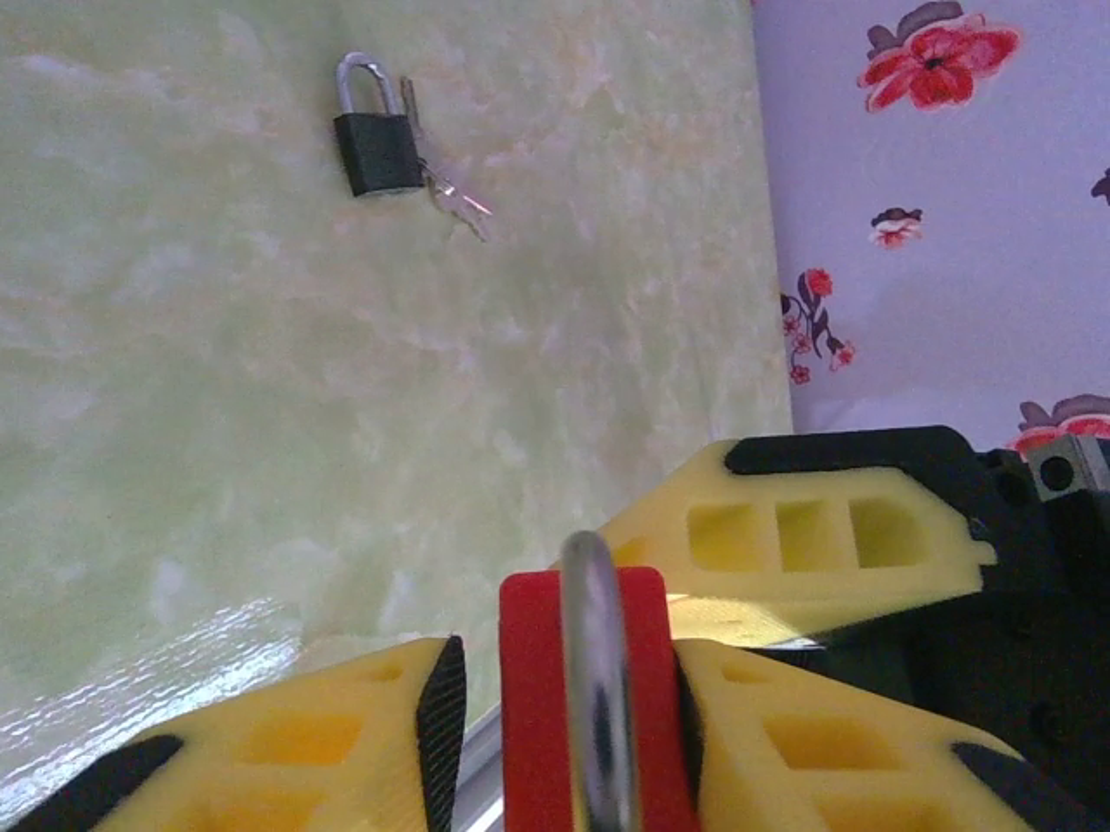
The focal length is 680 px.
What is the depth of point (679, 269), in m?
0.472
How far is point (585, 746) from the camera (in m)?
0.066
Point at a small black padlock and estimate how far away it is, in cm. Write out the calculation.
Location: (378, 155)
Edge pixels: (354, 52), (389, 193)
Apparent size = √((389 − 354)² + (193 − 52)²) = 145 px
Actual size ≈ 5.3 cm
Distance from the camera = focal length × actual size / apparent size = 680 × 5.3 / 145 = 24.9 cm
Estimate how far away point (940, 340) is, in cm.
62.5
